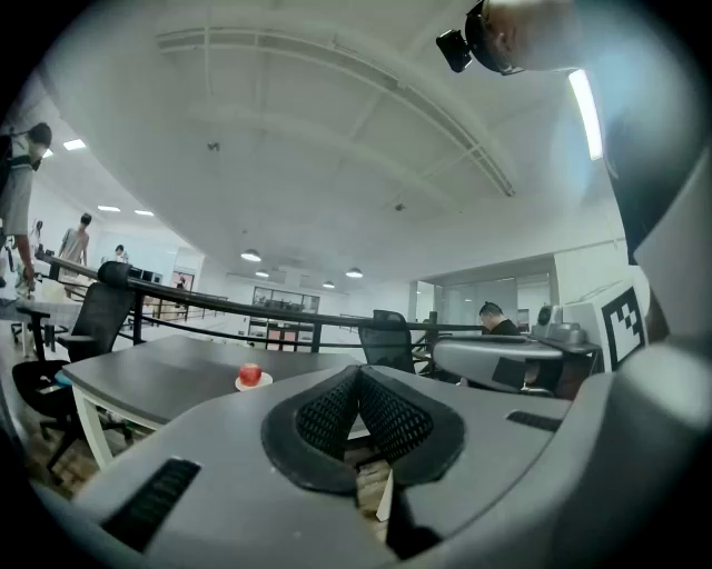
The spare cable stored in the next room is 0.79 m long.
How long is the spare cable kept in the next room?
The spare cable is 0.79 m long.
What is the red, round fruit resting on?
It is resting on a small, pale plate at the edge of the gray table.
Find the distance between pixel (264, 187) and the camera. Report lengths in meters.
3.29 metres
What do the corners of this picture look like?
The corners are dark, with the scene fading to black around a rounded fisheye view.
What's the camera's distance to pixel (247, 329)? Report lengths in meters.
6.56 metres
Measure pixel (247, 329) to pixel (288, 365), straight line. Report lengths in meters.
7.45 metres
How far is the apple at (250, 376) away from pixel (292, 292)? Report lengths in meters.
6.36 metres
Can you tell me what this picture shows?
It is a fisheye view over a gripper's dark, textured fingers in a bright white indoor workspace, with a gray table, a red apple, office chairs and several people in the background.
